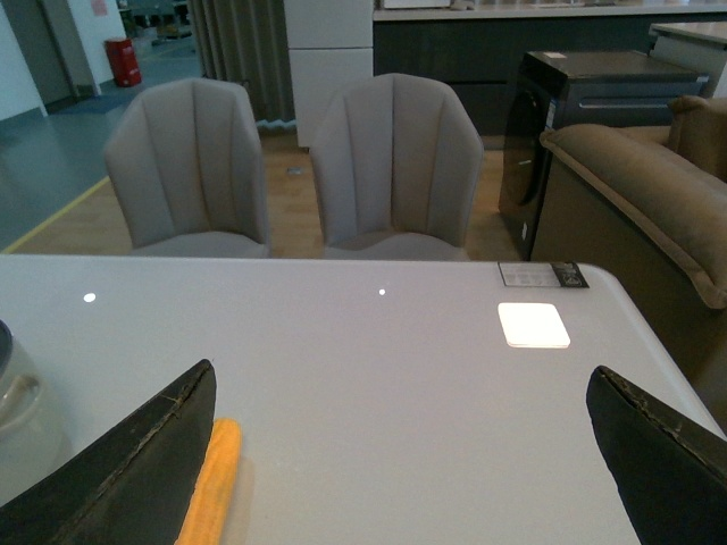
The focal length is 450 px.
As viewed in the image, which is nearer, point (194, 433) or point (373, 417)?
point (194, 433)

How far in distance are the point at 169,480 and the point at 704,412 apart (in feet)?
2.12

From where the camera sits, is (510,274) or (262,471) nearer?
(262,471)

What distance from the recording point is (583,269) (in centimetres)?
79.7

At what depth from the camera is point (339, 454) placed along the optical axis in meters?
0.48

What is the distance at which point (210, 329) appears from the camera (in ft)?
2.19

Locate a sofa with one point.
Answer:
(636, 193)

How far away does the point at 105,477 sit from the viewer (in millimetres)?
66

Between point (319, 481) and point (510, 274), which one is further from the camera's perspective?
point (510, 274)

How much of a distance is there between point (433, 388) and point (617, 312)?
34.3 cm

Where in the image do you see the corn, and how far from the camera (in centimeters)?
[212, 483], 39.9 centimeters

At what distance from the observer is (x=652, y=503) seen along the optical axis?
8.1 centimetres

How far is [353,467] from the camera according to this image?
18.37 inches

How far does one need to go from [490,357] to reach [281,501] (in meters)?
0.33

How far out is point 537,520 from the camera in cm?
42.2

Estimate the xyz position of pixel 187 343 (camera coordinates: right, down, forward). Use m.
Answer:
(-0.249, 0.093, 0.640)

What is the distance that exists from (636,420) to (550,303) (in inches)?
26.65

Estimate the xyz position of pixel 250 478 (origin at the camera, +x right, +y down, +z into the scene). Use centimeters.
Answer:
(-11.3, 20.1, 45.0)

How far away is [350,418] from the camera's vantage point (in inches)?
20.58
